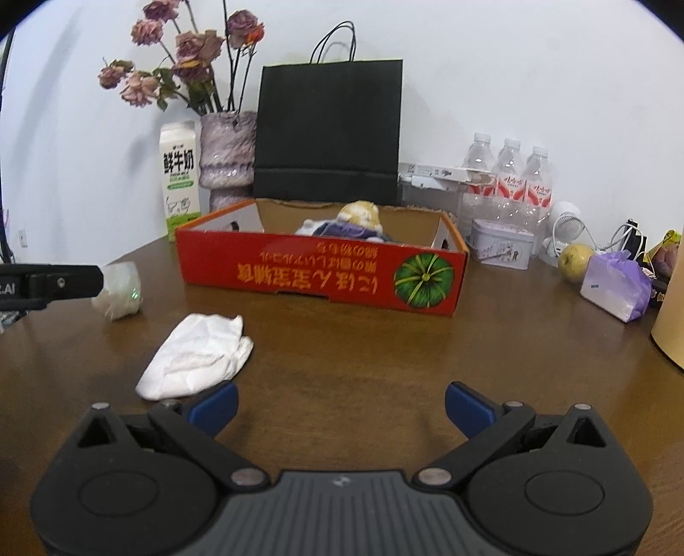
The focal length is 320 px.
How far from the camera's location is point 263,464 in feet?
0.51

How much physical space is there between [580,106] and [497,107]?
0.657ft

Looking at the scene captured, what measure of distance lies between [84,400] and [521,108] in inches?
30.09

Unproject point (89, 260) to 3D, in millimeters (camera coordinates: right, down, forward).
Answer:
(-867, -163, 822)

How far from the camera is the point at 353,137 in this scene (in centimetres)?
45.6

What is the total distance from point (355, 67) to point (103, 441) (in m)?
0.55

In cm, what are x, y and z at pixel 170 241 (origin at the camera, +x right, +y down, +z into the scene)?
(-32.8, -12.7, 53.2)

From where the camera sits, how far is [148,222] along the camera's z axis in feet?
2.35

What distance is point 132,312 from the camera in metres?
0.28

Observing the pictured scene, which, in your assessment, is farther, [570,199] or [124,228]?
[124,228]

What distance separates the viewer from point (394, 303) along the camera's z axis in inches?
12.49

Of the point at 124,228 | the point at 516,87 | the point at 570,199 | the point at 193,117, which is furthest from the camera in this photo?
the point at 124,228

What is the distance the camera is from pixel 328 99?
436 millimetres

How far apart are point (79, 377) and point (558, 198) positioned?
79.2 cm

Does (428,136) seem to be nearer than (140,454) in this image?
No

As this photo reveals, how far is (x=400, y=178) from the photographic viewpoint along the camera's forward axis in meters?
0.48

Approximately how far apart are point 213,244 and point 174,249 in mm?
232

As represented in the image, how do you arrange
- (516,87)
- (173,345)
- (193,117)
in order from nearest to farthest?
(173,345)
(516,87)
(193,117)

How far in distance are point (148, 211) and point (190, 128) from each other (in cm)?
33.1

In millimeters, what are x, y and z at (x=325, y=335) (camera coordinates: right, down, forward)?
(-16, 23, 274)

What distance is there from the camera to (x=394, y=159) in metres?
0.45

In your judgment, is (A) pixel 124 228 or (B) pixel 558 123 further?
(A) pixel 124 228

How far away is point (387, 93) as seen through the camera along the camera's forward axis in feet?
1.33
